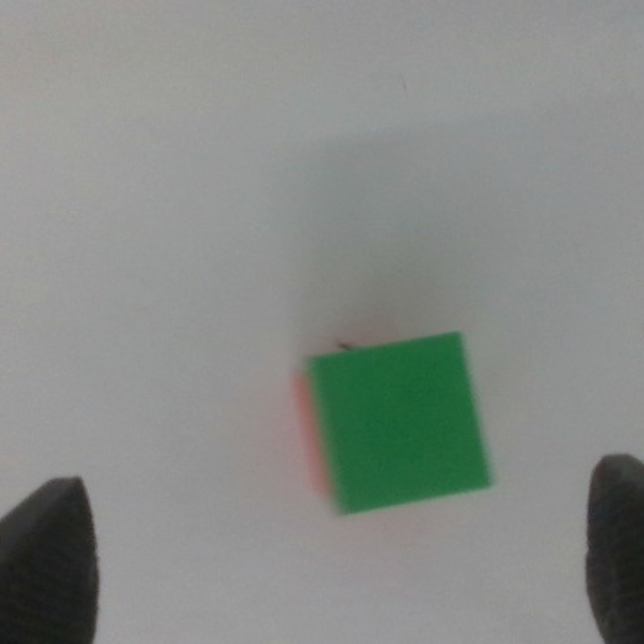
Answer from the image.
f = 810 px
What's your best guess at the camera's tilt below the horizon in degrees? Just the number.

82

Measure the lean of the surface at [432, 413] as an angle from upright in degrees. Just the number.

81

